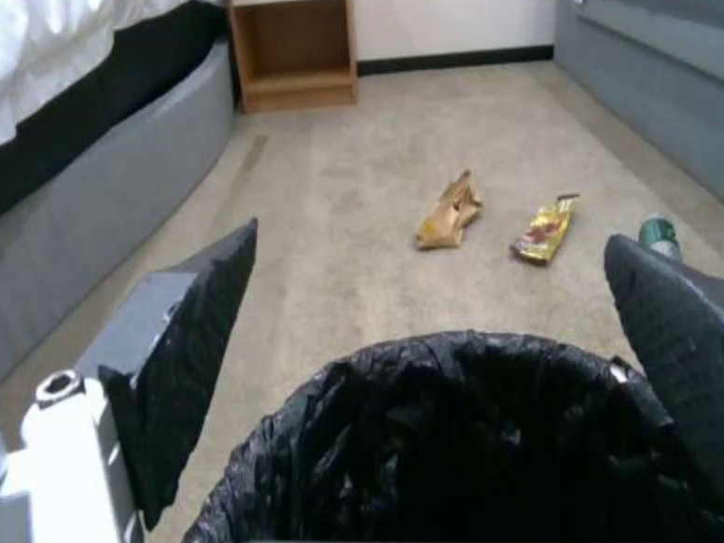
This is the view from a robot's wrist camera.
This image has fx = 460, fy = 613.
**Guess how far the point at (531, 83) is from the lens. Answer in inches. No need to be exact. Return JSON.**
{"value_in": 64}

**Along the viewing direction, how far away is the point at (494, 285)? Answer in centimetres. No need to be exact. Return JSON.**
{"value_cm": 79}

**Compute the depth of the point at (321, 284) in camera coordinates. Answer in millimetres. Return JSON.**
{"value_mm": 851}

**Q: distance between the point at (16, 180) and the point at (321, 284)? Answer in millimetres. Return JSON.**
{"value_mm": 474}

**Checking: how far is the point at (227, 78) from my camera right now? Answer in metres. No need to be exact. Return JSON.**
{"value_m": 1.46}

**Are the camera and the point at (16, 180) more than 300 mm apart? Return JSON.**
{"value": true}

